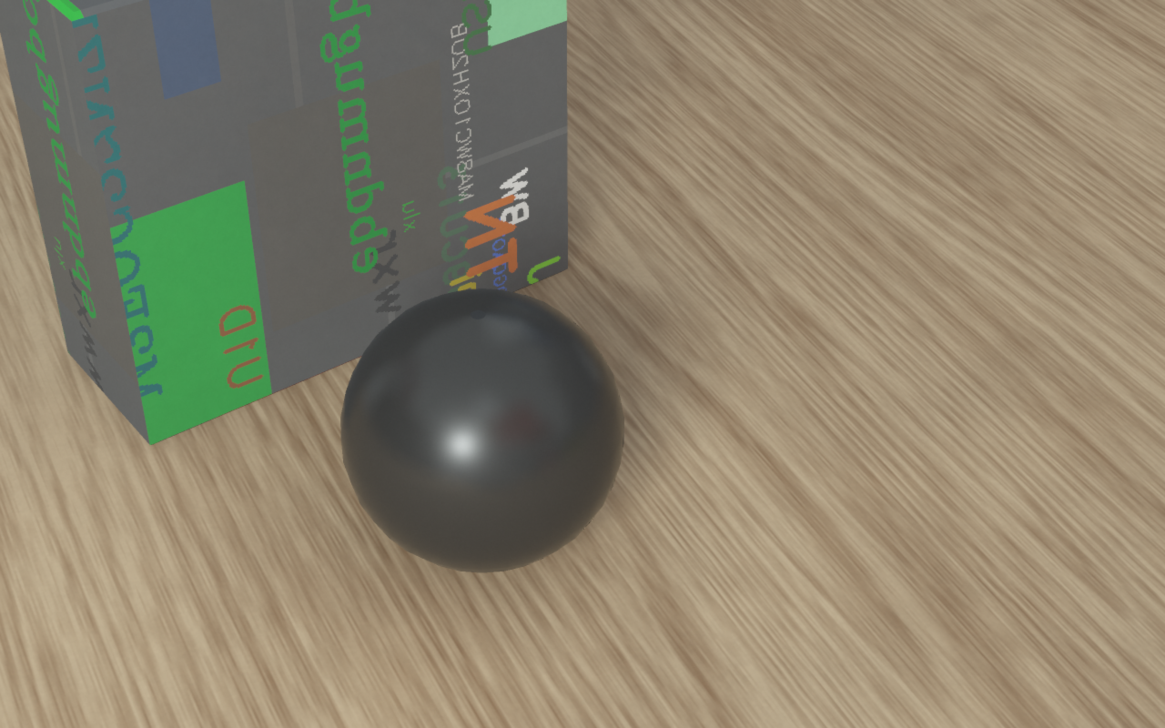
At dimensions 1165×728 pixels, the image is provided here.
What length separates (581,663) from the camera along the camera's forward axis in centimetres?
24.9

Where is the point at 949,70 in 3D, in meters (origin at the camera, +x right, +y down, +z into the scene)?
(0.077, -0.062, 0.384)

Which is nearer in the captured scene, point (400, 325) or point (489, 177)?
point (400, 325)

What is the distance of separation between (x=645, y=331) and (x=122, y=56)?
10.2 cm

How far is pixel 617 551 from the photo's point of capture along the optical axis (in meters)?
0.267

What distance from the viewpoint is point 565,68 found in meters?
0.300

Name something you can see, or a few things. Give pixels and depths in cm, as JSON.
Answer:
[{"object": "ball", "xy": [482, 430], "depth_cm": 23.8}]

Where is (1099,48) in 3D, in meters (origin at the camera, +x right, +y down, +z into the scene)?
(0.111, -0.068, 0.392)

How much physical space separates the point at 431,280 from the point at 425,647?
0.075 meters

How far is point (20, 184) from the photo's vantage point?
0.348 metres

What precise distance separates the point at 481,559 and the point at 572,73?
0.162 metres

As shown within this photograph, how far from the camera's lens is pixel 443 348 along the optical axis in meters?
0.242

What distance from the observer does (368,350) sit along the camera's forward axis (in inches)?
9.94

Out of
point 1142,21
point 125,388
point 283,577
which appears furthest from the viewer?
point 1142,21

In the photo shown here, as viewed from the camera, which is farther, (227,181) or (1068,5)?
(1068,5)

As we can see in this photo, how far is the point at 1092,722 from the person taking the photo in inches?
9.49

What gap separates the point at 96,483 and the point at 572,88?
0.143 metres

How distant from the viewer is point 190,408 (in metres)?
0.286
